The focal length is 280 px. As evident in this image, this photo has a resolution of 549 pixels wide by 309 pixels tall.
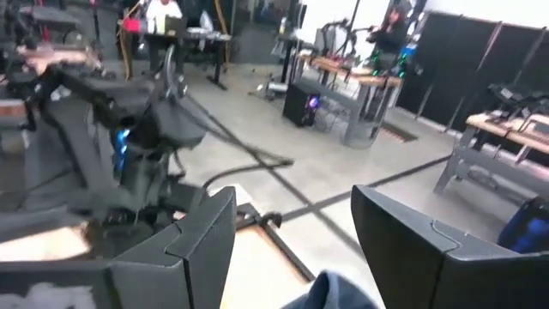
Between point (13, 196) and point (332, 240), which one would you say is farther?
point (332, 240)

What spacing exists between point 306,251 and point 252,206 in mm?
1218

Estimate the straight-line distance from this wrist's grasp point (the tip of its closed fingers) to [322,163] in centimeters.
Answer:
297.0

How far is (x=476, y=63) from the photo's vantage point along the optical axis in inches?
163.27

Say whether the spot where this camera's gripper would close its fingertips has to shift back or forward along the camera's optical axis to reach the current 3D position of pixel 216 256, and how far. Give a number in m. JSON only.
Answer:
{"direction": "back", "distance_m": 0.032}

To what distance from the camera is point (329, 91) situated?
371.8 cm

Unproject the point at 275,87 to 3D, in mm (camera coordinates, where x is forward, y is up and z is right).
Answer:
(4770, 1113, 48)

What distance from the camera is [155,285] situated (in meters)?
0.046

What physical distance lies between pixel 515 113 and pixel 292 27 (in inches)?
130.59

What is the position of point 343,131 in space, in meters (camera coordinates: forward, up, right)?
(3.946, 0.290, 0.999)

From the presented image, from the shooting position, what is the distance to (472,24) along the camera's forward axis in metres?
4.114

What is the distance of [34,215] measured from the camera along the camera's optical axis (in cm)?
146.6

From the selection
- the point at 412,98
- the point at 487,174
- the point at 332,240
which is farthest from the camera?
the point at 412,98

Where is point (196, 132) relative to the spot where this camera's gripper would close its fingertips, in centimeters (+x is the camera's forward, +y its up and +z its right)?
(21.6, 4.1, -9.9)

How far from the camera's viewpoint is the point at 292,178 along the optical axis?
266.5cm

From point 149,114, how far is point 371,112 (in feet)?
12.235

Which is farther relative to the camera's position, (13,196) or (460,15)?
(460,15)

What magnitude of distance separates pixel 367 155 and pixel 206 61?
11.399 feet

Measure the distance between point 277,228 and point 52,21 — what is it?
259.3 cm

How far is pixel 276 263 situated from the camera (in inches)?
27.23

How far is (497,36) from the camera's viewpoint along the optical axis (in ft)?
12.832

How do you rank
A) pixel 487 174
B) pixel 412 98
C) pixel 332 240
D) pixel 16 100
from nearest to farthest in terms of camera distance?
pixel 16 100 < pixel 332 240 < pixel 487 174 < pixel 412 98

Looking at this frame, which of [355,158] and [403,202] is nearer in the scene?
[403,202]

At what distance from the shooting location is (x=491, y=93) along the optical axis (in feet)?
8.856

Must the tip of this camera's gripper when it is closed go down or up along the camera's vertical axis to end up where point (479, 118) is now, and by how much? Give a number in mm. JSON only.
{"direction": "up", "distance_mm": 330}

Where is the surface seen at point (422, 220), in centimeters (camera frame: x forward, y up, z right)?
(7.6, -1.9, 4.1)

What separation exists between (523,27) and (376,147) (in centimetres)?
255.9
